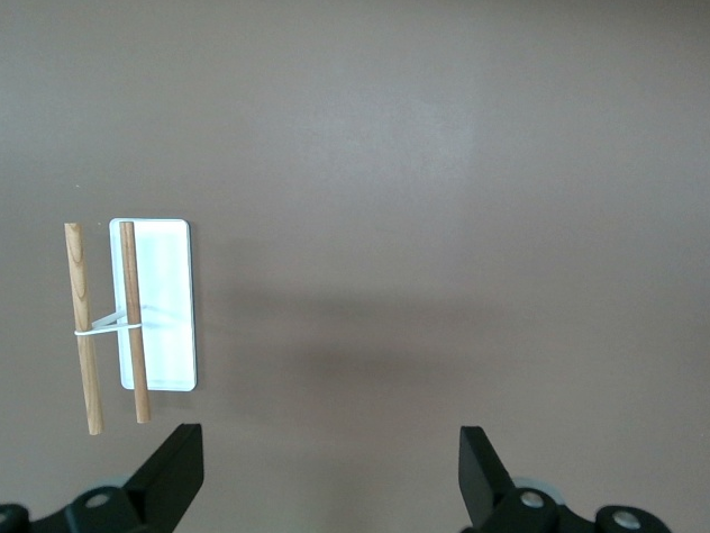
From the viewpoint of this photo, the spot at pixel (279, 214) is 0.56 m away.
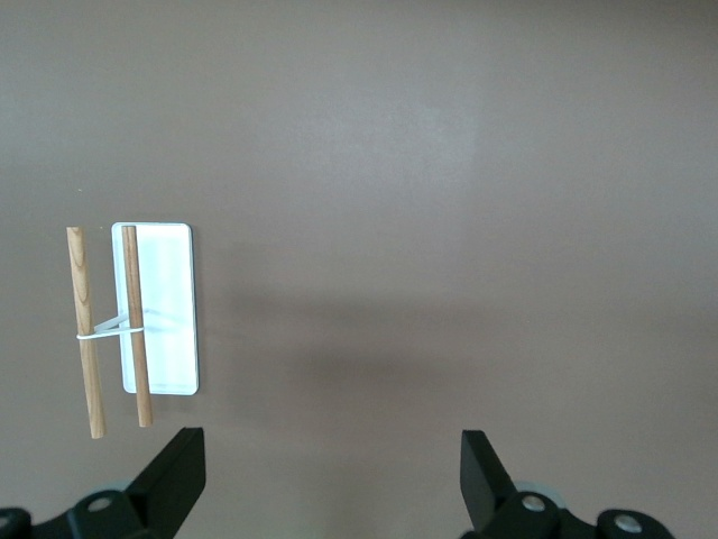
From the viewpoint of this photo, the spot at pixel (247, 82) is 0.54 m away.
